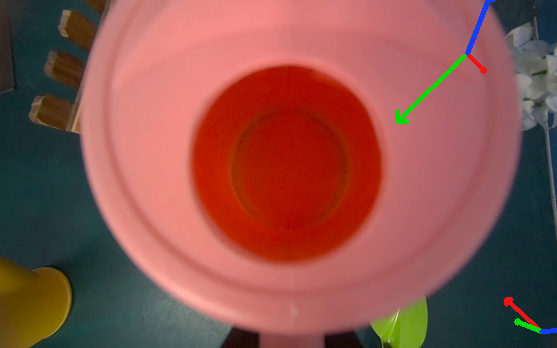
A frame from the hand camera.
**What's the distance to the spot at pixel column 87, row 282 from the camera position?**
12.1 inches

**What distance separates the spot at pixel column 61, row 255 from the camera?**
12.3 inches

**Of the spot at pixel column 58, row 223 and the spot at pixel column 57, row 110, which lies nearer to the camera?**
the spot at pixel column 57, row 110

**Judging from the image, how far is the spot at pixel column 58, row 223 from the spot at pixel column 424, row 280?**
19.0 inches

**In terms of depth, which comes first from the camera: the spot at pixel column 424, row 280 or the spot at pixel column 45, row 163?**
the spot at pixel column 424, row 280

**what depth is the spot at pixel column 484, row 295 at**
11.2 inches

